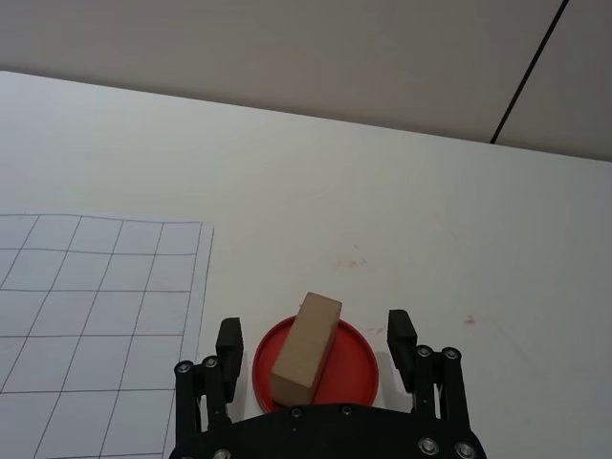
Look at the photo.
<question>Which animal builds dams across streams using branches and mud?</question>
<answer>The beaver</answer>
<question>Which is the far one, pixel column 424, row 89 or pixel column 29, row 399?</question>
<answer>Pixel column 424, row 89 is further.</answer>
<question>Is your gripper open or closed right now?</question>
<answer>My gripper is open, with its two black fingers spread apart.</answer>
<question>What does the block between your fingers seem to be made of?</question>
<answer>It seems to be made of wood.</answer>
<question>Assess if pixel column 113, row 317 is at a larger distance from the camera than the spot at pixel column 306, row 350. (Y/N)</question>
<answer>Y</answer>
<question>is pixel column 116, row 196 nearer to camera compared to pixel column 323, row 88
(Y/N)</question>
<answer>Y</answer>
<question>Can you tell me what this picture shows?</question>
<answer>A black gripper is positioned around a wooden block on a round red dish, on a white table with a sheet of grid-lined paper to the left.</answer>
